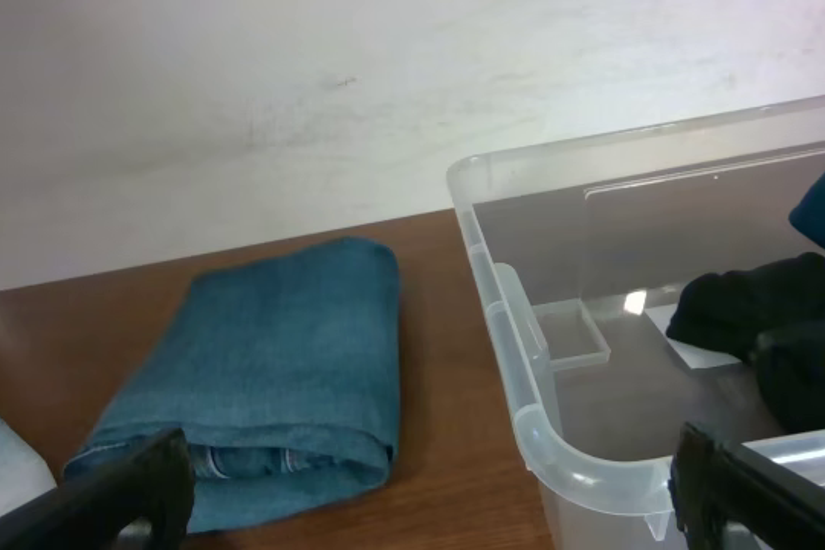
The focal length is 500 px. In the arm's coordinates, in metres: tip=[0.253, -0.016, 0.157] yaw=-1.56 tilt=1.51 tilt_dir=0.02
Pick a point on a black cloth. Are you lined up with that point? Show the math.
Black cloth: pixel (824, 330)
Going straight down, the gripper lands: below the image
Gap right in the image ≈ 0.205 m
Gap up in the image ≈ 0.161 m
Image right, in the arm's axes = (cos(yaw), sin(yaw)) = (cos(-1.56), sin(-1.56)) = (0.011, -1.000)
Image up, in the arm's axes = (-sin(yaw), cos(yaw)) = (1.000, 0.011)
Move = gap right × image right + gap up × image up = 0.205 × (0.011, -1.000) + 0.161 × (1.000, 0.011) = (0.163, -0.203) m
Goal = tip + move = (0.253, -0.016) + (0.163, -0.203) = (0.416, -0.219) m
Length of the move = √(0.163² + (-0.203)²) = 0.260 m
Lined up (within 0.02 m)? 0.260 ≥ 0.02, so no
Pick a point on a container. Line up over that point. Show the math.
Container: pixel (604, 216)
Going straight down, the gripper lands: below the image
Gap right in the image ≈ 0.114 m
Gap up in the image ≈ 0.281 m
Image right, in the arm's axes = (cos(yaw), sin(yaw)) = (cos(-1.56), sin(-1.56)) = (0.011, -1.000)
Image up, in the arm's axes = (-sin(yaw), cos(yaw)) = (1.000, 0.011)
Move = gap right × image right + gap up × image up = 0.114 × (0.011, -1.000) + 0.281 × (1.000, 0.011) = (0.282, -0.111) m
Goal = tip + move = (0.253, -0.016) + (0.282, -0.111) = (0.535, -0.127) m
Length of the move = √(0.282² + (-0.111)²) = 0.303 m
Already lined up (within 0.02 m)? 0.303 ≥ 0.02, so no
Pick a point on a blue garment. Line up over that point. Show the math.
Blue garment: pixel (268, 375)
Going straight down, the gripper lands: below the image
Gap right in the image ≈ -0.127 m
Gap up in the image ≈ 0.177 m
Image right, in the arm's axes = (cos(yaw), sin(yaw)) = (cos(-1.56), sin(-1.56)) = (0.011, -1.000)
Image up, in the arm's axes = (-sin(yaw), cos(yaw)) = (1.000, 0.011)
Move = gap right × image right + gap up × image up = -0.127 × (0.011, -1.000) + 0.177 × (1.000, 0.011) = (0.176, 0.129) m
Goal = tip + move = (0.253, -0.016) + (0.176, 0.129) = (0.429, 0.113) m
Length of the move = √(0.176² + 0.129²) = 0.218 m
Already lined up (within 0.02 m)? 0.218 ≥ 0.02, so no
